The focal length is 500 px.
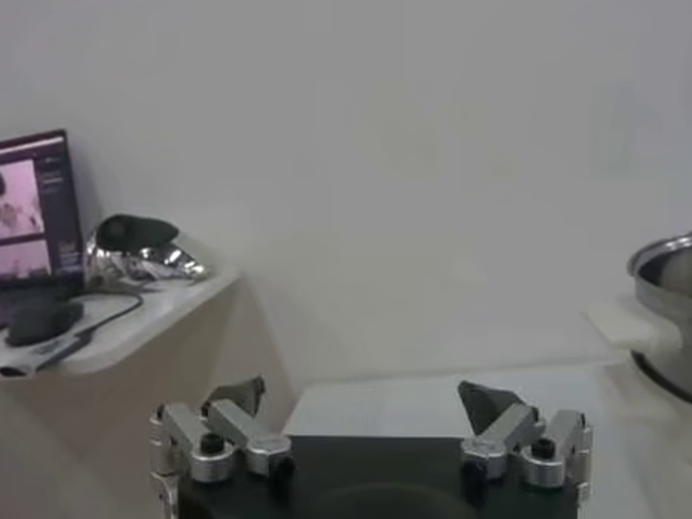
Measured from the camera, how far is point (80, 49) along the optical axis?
0.781m

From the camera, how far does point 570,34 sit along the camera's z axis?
65.6cm

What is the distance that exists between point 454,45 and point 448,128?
11.0 cm

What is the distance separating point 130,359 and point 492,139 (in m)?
0.692

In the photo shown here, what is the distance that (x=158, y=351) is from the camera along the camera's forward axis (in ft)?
2.814

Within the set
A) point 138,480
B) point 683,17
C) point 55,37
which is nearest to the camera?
point 683,17

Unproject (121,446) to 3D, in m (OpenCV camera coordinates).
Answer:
(-0.412, 0.343, 0.911)

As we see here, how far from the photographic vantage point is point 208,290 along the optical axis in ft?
2.279

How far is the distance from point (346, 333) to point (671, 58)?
1.902ft

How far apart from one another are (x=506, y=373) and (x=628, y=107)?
1.307 ft

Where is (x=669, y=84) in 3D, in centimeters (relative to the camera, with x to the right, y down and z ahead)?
(41.9, -22.6, 64.8)

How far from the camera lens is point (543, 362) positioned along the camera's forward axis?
2.441 ft

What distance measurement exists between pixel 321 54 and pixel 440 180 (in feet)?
0.811

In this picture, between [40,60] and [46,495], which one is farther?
[46,495]

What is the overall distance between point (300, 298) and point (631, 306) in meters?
0.505

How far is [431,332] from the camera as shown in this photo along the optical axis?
767 millimetres

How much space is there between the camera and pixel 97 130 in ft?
2.632

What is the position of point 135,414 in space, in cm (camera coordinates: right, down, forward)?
(-37.8, 27.8, 89.1)

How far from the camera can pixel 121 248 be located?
732 millimetres

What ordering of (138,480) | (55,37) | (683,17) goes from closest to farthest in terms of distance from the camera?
(683,17) → (55,37) → (138,480)

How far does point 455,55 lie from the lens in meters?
0.686

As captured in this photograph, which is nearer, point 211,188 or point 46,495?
point 211,188
